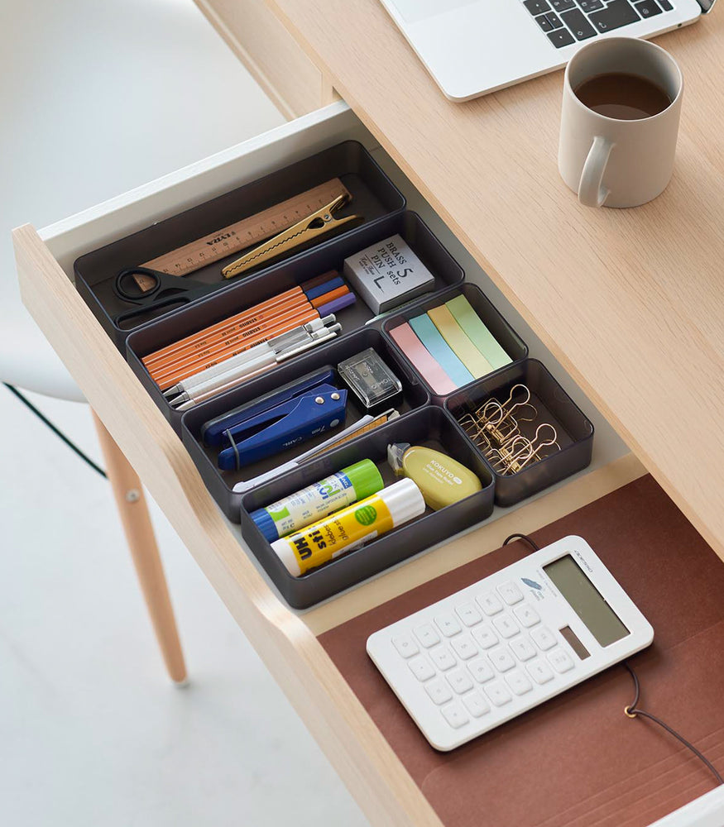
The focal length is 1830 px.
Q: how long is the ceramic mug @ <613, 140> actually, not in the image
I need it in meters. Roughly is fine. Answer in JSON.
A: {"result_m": 0.1}
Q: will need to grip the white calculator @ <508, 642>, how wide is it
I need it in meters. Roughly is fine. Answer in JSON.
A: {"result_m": 0.1}
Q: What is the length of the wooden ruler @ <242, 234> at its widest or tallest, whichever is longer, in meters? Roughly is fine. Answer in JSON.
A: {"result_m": 0.2}
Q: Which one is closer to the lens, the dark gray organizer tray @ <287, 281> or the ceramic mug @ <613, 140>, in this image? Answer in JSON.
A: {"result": "ceramic mug"}
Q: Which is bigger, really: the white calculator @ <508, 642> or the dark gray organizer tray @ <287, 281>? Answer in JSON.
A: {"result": "dark gray organizer tray"}
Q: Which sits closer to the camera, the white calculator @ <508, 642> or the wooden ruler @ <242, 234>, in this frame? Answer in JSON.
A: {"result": "white calculator"}
